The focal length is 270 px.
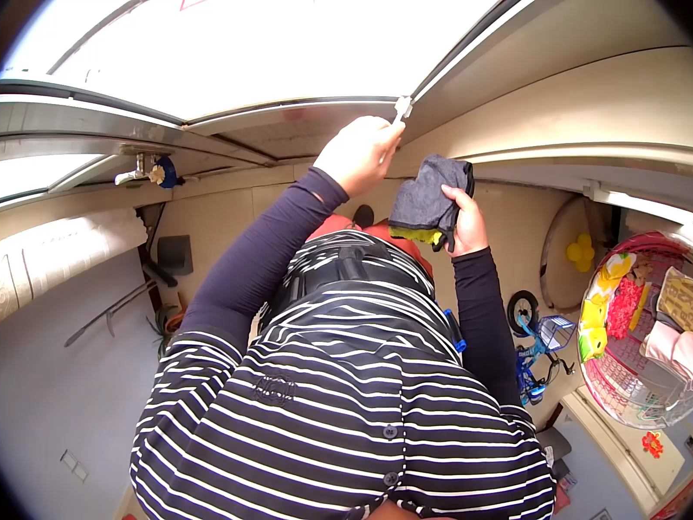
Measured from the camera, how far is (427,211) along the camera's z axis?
1.331ft

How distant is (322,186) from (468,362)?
1.188ft

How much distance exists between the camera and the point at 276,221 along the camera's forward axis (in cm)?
33.0

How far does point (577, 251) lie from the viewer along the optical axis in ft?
4.49

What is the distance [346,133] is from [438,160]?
0.621ft

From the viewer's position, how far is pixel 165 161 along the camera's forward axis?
1.736ft

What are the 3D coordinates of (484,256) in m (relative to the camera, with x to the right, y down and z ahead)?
(0.211, -0.008, 0.369)

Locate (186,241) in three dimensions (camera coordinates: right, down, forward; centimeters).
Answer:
(-91.2, -11.1, 132.2)

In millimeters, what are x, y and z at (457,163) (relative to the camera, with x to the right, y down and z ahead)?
(192, -170, 414)

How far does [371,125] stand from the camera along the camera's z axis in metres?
0.32

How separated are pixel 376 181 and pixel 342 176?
47 mm

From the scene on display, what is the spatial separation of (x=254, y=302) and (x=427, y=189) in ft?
1.02

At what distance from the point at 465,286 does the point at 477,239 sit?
77 mm

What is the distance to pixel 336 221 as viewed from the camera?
2.022 ft

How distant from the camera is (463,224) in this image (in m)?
0.37

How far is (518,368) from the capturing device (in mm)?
1435

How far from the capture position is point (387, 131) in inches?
12.48
